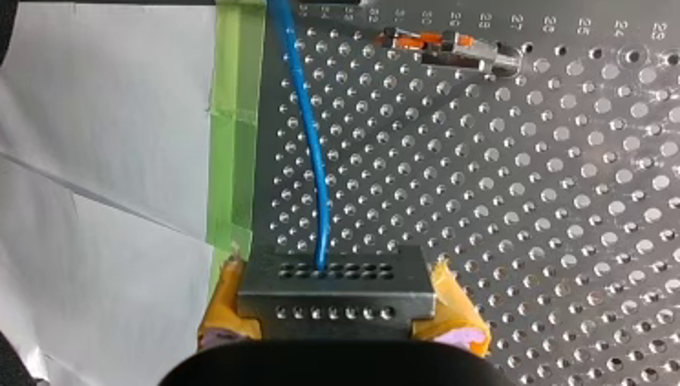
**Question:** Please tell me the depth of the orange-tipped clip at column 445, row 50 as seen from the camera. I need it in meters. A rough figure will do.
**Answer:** I'd estimate 0.22 meters.

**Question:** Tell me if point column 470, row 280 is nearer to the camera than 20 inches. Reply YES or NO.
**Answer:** YES

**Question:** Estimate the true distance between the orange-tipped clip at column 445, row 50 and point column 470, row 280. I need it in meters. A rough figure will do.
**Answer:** It's about 0.22 meters.

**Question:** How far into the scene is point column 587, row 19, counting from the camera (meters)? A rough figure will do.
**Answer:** 0.34 meters, roughly.

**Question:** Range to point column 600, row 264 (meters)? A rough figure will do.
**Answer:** Estimated at 0.36 meters.

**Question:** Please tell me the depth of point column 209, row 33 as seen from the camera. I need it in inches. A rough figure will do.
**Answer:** Looks like 19 inches.

